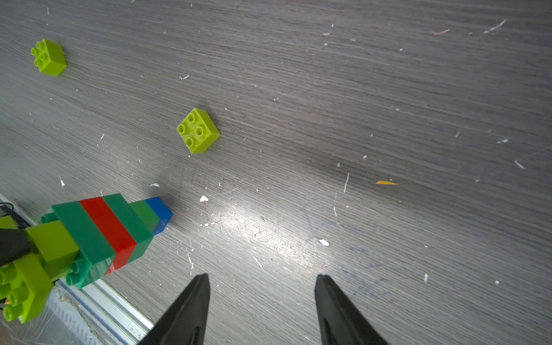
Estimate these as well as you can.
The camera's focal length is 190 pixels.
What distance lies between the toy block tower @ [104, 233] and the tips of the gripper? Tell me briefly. approx 16.9 cm
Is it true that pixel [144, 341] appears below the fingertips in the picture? Yes.
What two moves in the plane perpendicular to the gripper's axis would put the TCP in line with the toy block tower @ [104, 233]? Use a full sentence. Move the gripper 14.9 cm to the left and 3.6 cm down.
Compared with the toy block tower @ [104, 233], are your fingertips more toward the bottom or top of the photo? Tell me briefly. The fingertips are nearer the bottom of the photo than the toy block tower @ [104, 233].
